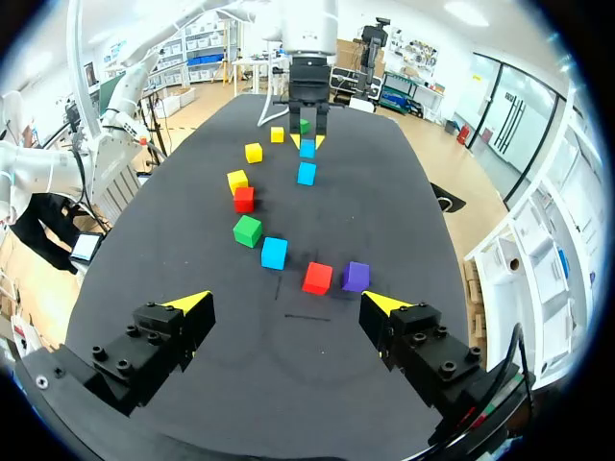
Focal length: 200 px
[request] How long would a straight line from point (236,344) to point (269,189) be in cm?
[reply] 26.4 cm
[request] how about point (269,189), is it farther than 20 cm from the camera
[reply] yes
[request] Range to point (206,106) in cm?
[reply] 235.0 cm
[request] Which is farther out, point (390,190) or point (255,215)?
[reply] point (390,190)
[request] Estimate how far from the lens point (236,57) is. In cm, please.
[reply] 268.2 cm
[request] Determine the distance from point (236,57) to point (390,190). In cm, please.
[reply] 399.2 cm
